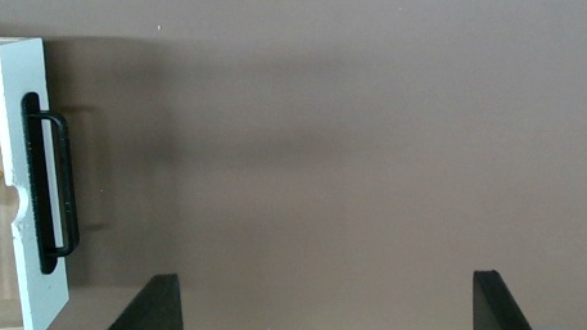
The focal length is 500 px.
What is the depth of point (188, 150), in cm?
65.1
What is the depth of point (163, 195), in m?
0.666
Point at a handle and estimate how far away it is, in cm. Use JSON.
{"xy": [32, 116], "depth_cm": 50.6}
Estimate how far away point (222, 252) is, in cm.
68.2
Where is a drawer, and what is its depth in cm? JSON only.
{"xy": [1, 290], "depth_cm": 58.4}
